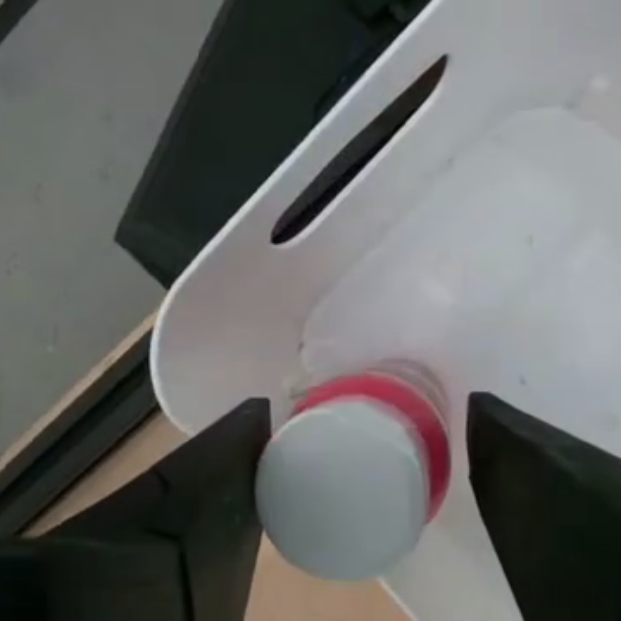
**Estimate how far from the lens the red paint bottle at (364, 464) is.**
8.4 cm

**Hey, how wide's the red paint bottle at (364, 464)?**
2.6 cm

